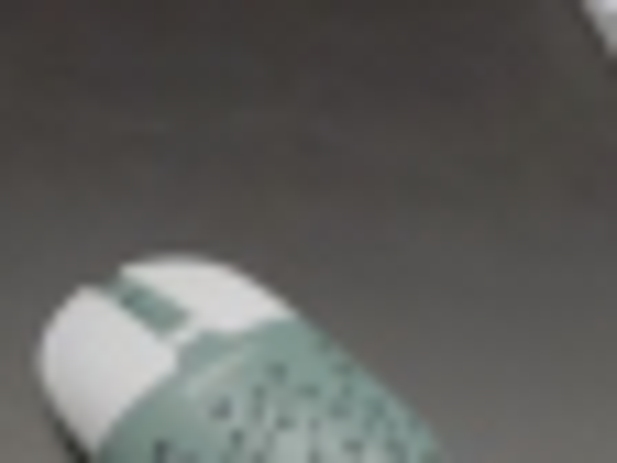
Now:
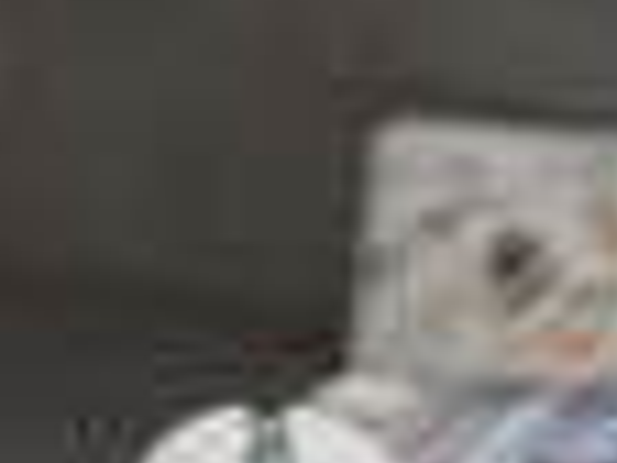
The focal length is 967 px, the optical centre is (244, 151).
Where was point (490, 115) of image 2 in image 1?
out of view
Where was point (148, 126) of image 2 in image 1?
out of view
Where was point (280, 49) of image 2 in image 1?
out of view
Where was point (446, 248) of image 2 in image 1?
out of view
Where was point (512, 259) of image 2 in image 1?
out of view
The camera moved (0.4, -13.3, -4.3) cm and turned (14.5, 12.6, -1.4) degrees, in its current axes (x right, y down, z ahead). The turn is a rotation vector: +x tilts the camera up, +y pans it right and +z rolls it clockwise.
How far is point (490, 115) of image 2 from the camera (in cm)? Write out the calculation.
Match in image 1: out of view, so can't triangulate
Depth by eye ≈ 59.0 cm
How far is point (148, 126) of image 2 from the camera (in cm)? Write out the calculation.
Match in image 1: out of view, so can't triangulate
Depth by eye ≈ 61.8 cm
